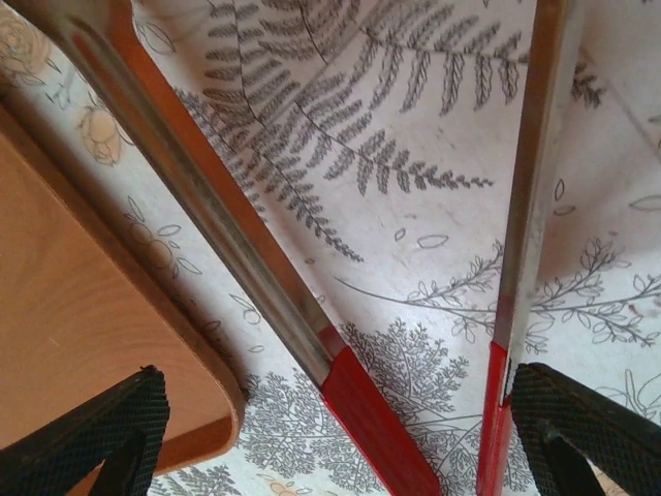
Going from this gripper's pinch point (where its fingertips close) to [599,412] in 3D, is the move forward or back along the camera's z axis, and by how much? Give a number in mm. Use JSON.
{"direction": "back", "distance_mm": 30}

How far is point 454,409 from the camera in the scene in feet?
0.450

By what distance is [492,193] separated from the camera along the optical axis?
0.336 feet

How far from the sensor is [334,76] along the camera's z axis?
0.102 m

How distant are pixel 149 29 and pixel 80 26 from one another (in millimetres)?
21

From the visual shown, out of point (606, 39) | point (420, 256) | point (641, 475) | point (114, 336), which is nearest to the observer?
point (641, 475)

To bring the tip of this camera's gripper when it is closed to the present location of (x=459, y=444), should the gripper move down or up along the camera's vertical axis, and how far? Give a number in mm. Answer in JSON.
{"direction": "down", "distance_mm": 37}

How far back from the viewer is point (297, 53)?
0.334ft

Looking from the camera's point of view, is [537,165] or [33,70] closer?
[537,165]

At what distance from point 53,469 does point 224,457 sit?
15.1 centimetres

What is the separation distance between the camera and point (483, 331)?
121 millimetres

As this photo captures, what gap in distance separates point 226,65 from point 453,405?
128mm

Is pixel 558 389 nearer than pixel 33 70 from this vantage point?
Yes

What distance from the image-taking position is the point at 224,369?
0.497 ft

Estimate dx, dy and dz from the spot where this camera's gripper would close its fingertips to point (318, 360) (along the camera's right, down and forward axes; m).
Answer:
(-0.006, 0.002, 0.030)

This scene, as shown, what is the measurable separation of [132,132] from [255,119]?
3.2cm

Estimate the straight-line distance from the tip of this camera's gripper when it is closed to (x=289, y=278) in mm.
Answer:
39

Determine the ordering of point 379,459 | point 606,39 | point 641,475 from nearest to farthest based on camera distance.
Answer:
1. point 641,475
2. point 606,39
3. point 379,459

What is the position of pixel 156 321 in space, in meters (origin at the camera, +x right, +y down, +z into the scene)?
(-0.070, 0.028, 0.159)

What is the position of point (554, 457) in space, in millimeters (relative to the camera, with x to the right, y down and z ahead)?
(45, 42, 81)

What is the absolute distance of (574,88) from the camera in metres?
0.087

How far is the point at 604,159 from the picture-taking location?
91 mm

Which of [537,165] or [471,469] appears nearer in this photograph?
[537,165]

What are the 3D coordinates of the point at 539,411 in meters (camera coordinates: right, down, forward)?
(0.044, 0.034, 0.084)

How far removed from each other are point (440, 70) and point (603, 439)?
81 mm

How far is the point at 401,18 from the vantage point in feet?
0.300
